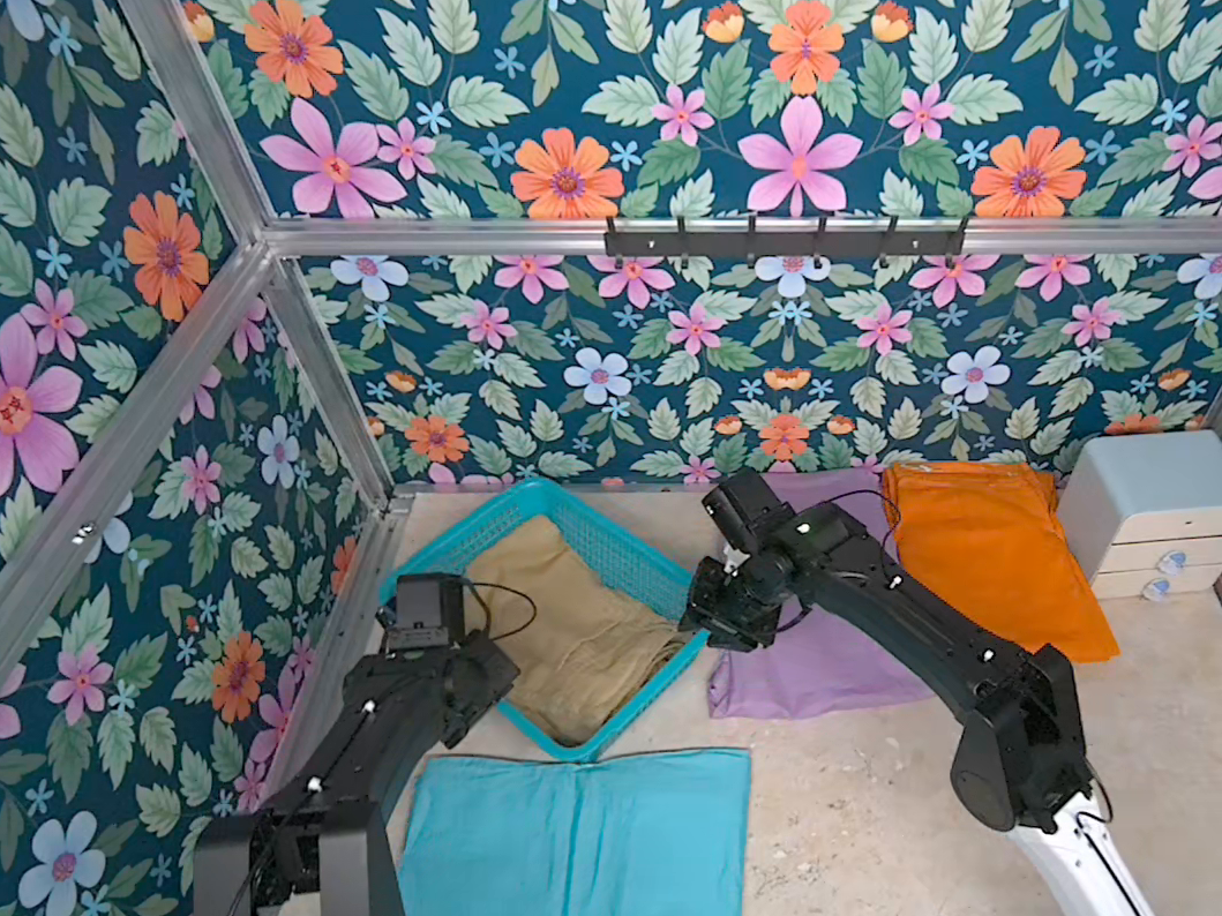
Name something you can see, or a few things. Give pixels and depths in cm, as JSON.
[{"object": "teal folded cloth", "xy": [626, 871], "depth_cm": 86.2}, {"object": "black hook rail", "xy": [751, 243], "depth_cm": 94.0}]
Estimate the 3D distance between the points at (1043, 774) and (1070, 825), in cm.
4.6
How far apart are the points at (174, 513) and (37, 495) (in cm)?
17.1
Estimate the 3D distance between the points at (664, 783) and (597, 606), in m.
0.249
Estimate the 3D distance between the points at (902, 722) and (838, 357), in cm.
47.3
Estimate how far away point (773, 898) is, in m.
0.868
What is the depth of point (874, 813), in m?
0.925
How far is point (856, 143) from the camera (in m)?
0.888
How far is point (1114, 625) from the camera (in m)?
1.062
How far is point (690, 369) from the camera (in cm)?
112.0
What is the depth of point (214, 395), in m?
0.907
